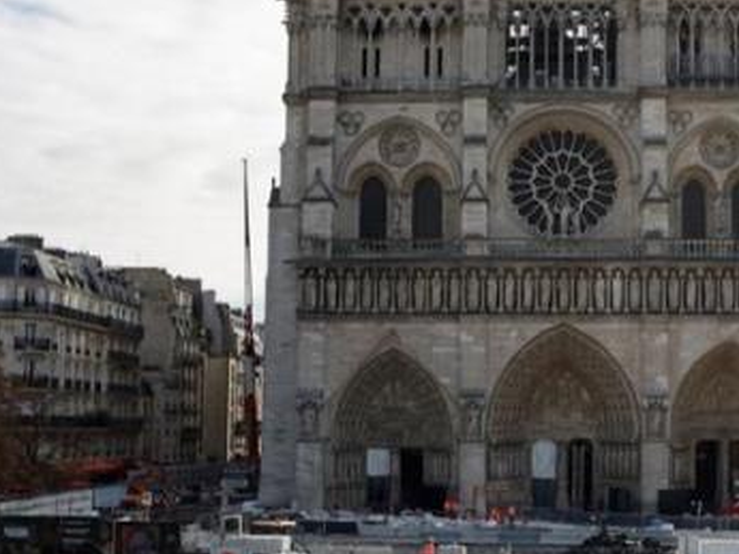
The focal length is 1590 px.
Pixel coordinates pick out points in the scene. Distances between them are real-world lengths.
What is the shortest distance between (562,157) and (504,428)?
9751 mm

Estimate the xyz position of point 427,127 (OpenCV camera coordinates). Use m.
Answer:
(2.00, -5.20, 55.08)

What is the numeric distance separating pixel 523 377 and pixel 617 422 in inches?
139

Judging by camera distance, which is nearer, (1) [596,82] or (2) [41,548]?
(2) [41,548]

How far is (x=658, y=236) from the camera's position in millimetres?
52920

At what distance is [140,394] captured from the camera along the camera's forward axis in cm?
7454

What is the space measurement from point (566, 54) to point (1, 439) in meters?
23.2

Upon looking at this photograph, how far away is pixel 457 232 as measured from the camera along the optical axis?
54.6m

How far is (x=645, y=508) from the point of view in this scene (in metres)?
51.9

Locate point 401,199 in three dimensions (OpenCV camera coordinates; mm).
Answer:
(1122, -2690, 55523)

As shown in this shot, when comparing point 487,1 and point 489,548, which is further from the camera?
point 487,1

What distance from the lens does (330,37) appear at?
181ft

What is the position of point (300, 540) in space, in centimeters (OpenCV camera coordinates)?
(-162, 629, 3863)

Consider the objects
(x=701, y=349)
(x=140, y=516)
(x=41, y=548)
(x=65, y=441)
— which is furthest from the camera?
(x=65, y=441)

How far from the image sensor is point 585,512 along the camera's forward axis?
5225 centimetres

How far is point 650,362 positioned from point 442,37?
13.4 metres

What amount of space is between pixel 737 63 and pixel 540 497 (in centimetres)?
1653

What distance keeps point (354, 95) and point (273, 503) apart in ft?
46.7

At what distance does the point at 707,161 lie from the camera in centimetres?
5427

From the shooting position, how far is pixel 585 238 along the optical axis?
54236 mm

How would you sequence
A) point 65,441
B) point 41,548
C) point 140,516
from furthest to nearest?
point 65,441, point 140,516, point 41,548

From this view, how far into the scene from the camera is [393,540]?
1516 inches

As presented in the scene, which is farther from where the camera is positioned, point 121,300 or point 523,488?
point 121,300
